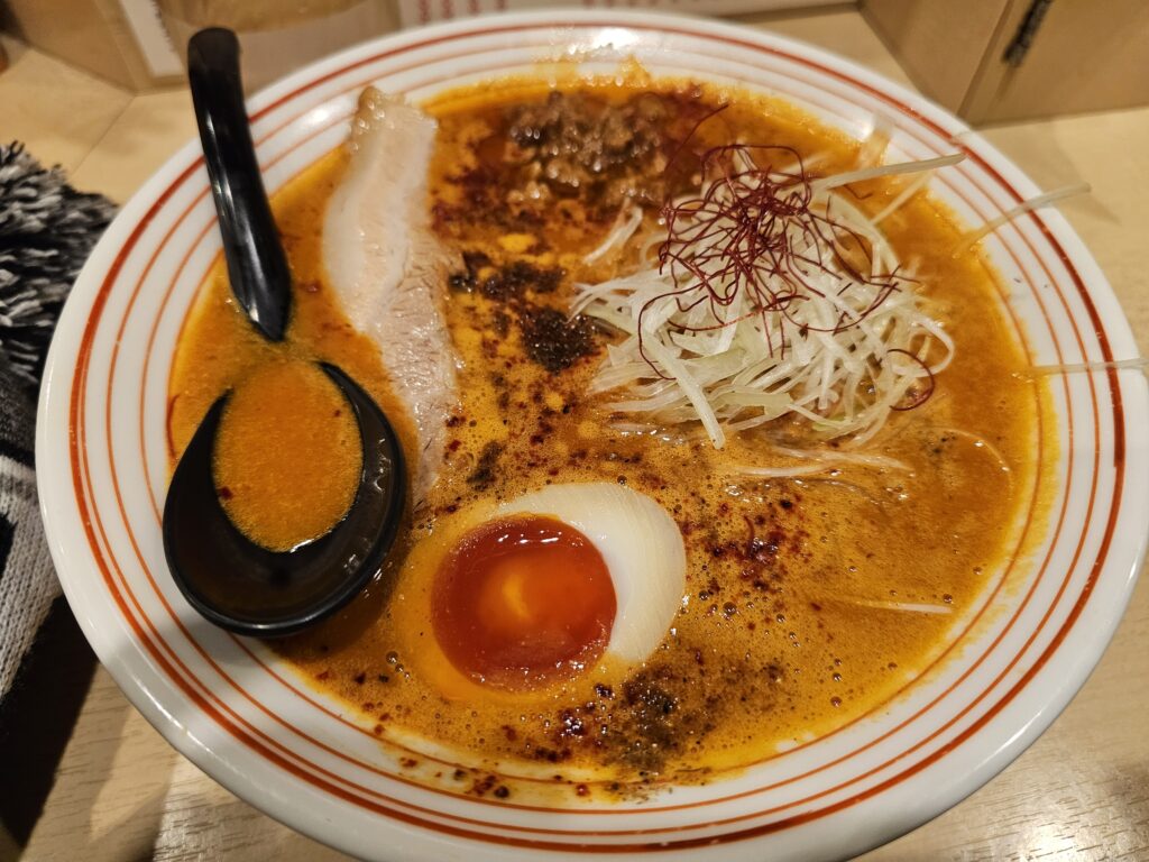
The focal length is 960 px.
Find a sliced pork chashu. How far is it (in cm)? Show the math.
Location: (395, 264)
Endpoints: (371, 88), (423, 497)
Apparent size = sqrt((423 - 371)^2 + (497 - 88)^2) = 412 px
True size: about 9.4 cm
Depth = focal length * true size / apparent size = 960 * 9.4 / 412 = 21.9 cm
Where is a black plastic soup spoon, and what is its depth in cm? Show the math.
Location: (191, 492)
Endpoints: (223, 33), (292, 630)
Apparent size = sqrt((292 - 223)^2 + (630 - 33)^2) = 601 px
True size: about 11.0 cm
Depth = focal length * true size / apparent size = 960 * 11.0 / 601 = 17.6 cm
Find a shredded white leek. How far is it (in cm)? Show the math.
Location: (778, 344)
Endpoints: (571, 313), (929, 317)
Apparent size = sqrt((929 - 571)^2 + (317 - 313)^2) = 358 px
True size: about 7.8 cm
Depth = focal length * true size / apparent size = 960 * 7.8 / 358 = 20.9 cm
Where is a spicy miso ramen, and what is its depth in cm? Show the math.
Location: (624, 423)
Endpoints: (176, 361), (1031, 485)
Apparent size = sqrt((1031 - 176)^2 + (485 - 361)^2) = 864 px
True size: about 17.9 cm
Depth = focal length * true size / apparent size = 960 * 17.9 / 864 = 19.9 cm
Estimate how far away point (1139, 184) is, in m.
0.263
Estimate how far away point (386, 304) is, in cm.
21.3
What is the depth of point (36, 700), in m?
0.179
